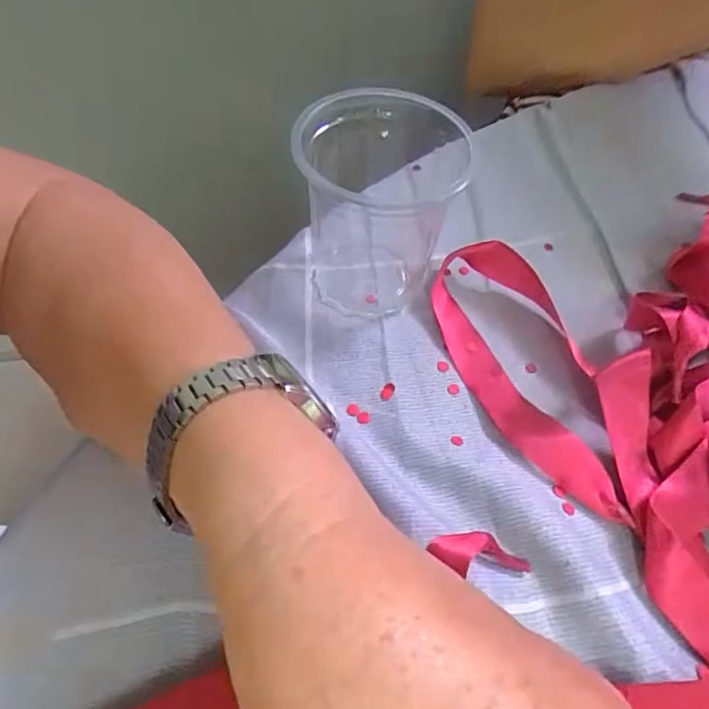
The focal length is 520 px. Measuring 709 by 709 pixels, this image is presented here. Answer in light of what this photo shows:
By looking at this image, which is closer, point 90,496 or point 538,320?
point 90,496

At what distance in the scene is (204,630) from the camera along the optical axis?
6.76 inches

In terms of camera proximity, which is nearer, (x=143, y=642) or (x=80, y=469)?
(x=143, y=642)

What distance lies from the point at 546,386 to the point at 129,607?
0.611 ft

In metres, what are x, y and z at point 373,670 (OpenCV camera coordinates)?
(0.003, 0.055, 0.090)

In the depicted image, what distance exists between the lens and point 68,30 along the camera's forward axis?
11.24 inches

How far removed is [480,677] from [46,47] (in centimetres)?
38.9

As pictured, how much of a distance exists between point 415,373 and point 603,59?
1.518 feet

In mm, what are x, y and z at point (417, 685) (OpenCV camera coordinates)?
(11, 57, 90)

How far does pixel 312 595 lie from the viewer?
99mm

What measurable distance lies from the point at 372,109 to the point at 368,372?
111 mm

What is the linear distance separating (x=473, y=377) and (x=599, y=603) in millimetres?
99

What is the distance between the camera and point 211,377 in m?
0.14

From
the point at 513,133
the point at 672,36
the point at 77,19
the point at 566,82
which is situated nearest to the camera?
the point at 77,19

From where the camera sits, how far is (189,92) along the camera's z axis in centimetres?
27.4

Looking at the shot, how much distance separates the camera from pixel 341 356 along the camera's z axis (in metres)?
0.23

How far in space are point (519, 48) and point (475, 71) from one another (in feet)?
0.13

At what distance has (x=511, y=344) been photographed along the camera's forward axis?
0.25 metres

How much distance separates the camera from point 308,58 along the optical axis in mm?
187

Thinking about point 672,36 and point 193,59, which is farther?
point 672,36

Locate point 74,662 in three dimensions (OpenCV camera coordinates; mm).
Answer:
(-89, 98, 165)

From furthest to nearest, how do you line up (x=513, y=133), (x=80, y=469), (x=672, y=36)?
(x=672, y=36)
(x=513, y=133)
(x=80, y=469)

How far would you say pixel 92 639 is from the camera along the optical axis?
0.17 metres
